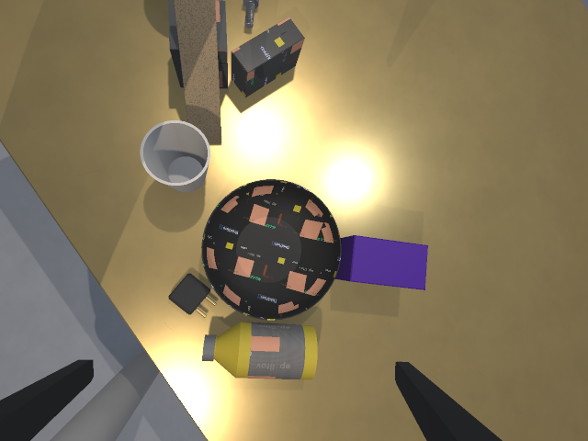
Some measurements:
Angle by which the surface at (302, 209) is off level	45 degrees
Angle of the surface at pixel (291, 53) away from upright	0 degrees
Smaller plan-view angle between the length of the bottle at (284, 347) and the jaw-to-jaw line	4 degrees
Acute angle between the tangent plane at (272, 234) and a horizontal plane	0 degrees
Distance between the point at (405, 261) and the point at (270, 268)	6.9 inches
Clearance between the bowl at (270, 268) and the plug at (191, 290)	0.8 inches
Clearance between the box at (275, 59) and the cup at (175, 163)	4.1 inches
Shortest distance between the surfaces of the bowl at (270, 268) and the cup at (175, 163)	1.3 inches
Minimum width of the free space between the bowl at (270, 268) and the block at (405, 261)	0.2 inches
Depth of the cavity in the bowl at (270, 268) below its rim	2.0 inches
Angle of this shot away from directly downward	12 degrees
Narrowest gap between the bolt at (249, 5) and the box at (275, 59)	1.7 inches
